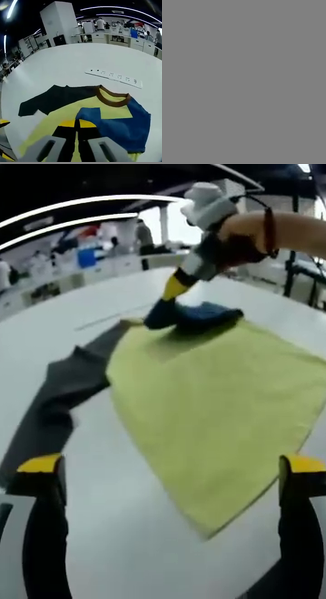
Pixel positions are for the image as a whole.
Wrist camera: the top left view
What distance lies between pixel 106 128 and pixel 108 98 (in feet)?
0.35

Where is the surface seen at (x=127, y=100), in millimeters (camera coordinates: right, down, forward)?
(161, 62, 203)

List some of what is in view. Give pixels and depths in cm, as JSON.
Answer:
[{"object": "brown collar", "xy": [112, 96], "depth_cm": 23.2}, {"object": "white power strip", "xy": [114, 77], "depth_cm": 30.7}]

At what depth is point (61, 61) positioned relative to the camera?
0.54m

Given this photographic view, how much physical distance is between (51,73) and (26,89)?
0.20 meters

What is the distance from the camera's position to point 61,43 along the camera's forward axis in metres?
2.26

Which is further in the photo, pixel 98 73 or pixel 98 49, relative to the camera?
pixel 98 49

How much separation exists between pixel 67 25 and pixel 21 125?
2976mm

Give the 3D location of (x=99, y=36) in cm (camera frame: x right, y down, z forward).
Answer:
(56.2, -131.7, 172.5)

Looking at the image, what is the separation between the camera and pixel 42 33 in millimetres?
2377

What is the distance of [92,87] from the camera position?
0.913 ft

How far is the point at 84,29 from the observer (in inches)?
71.09

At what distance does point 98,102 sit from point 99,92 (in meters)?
0.04

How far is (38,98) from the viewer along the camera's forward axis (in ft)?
0.93

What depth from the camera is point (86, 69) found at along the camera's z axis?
1.278 feet

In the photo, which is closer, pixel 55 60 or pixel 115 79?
pixel 115 79

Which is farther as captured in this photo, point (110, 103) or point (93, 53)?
point (93, 53)

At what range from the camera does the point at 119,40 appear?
3.37 m
